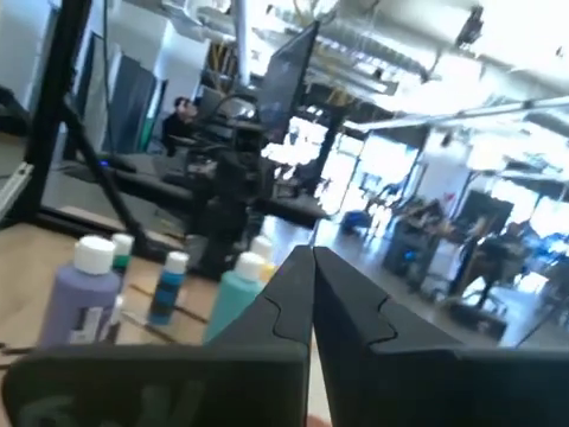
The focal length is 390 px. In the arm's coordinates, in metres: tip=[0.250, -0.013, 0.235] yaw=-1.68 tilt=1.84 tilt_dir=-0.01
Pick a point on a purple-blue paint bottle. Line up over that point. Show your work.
Purple-blue paint bottle: at (87, 282)
Going straight down, the gripper lands: below the picture
Offset right in the picture ≈ -0.134 m
Offset up in the picture ≈ 0.184 m
Picture right, in the arm's axes = (cos(yaw), sin(yaw)) = (cos(-1.68), sin(-1.68)) = (-0.109, -0.994)
Picture up, in the arm's axes = (-sin(yaw), cos(yaw)) = (0.994, -0.109)
Move = offset right × picture right + offset up × picture up = -0.134 × (-0.109, -0.994) + 0.184 × (0.994, -0.109) = (0.198, 0.113) m
Target = tip + move = (0.250, -0.013) + (0.198, 0.113) = (0.448, 0.100) m
Length of the move = √(0.198² + 0.113²) = 0.228 m
Lined up to begin with (within 0.02 m)? 0.228 ≥ 0.02, so no
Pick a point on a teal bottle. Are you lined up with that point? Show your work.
Teal bottle: at (240, 291)
Going straight down, the gripper lands: below the picture
Offset right in the picture ≈ -0.022 m
Offset up in the picture ≈ 0.286 m
Picture right, in the arm's axes = (cos(yaw), sin(yaw)) = (cos(-1.68), sin(-1.68)) = (-0.109, -0.994)
Picture up, in the arm's axes = (-sin(yaw), cos(yaw)) = (0.994, -0.109)
Move = offset right × picture right + offset up × picture up = -0.022 × (-0.109, -0.994) + 0.286 × (0.994, -0.109) = (0.287, -0.009) m
Target = tip + move = (0.250, -0.013) + (0.287, -0.009) = (0.537, -0.022) m
Length of the move = √(0.287² + (-0.009)²) = 0.287 m
Lined up (within 0.02 m)? 0.287 ≥ 0.02, so no
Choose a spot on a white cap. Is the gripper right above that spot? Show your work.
White cap: at (95, 248)
Going straight down, the gripper lands: below the picture
Offset right in the picture ≈ -0.138 m
Offset up in the picture ≈ 0.187 m
Picture right, in the arm's axes = (cos(yaw), sin(yaw)) = (cos(-1.68), sin(-1.68)) = (-0.109, -0.994)
Picture up, in the arm's axes = (-sin(yaw), cos(yaw)) = (0.994, -0.109)
Move = offset right × picture right + offset up × picture up = -0.138 × (-0.109, -0.994) + 0.187 × (0.994, -0.109) = (0.201, 0.117) m
Target = tip + move = (0.250, -0.013) + (0.201, 0.117) = (0.451, 0.104) m
Length of the move = √(0.201² + 0.117²) = 0.233 m
Lined up (within 0.02 m)? 0.233 ≥ 0.02, so no
